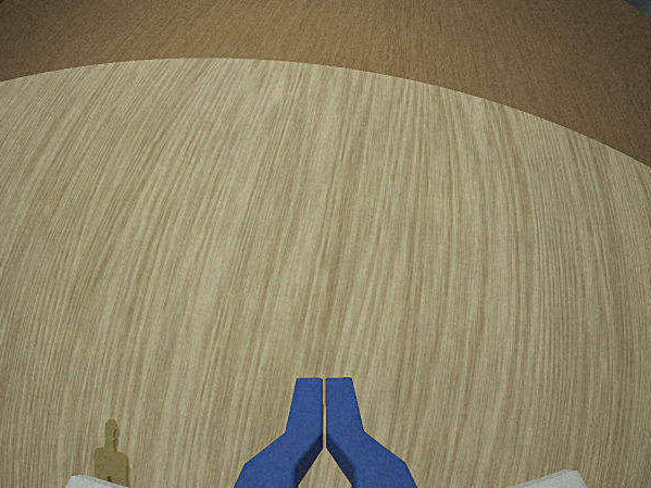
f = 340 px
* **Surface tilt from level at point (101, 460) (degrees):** 0°
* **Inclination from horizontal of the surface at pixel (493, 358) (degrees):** 0°
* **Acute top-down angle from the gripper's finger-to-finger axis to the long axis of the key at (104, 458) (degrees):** 87°
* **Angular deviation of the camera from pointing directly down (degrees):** 22°
